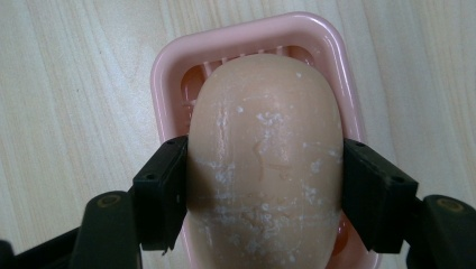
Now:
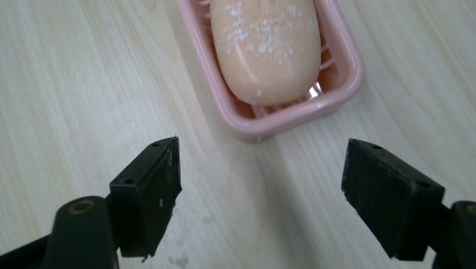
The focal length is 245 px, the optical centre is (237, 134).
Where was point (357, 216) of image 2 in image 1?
out of view
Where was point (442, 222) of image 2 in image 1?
on the gripper
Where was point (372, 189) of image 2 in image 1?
on the gripper
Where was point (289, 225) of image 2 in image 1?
out of view
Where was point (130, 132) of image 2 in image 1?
hidden
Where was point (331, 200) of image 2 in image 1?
out of view
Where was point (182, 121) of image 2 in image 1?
hidden
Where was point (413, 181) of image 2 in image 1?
on the gripper
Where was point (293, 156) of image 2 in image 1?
out of view
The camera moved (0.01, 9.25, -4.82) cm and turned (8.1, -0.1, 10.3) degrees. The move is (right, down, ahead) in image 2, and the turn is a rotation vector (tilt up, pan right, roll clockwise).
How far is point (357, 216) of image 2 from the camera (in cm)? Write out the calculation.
In image 1: out of view, so can't triangulate
Depth by eye ≈ 15.5 cm
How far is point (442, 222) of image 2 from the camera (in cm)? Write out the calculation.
In image 1: it moves with the camera, so can't triangulate
Depth by eye ≈ 5.8 cm
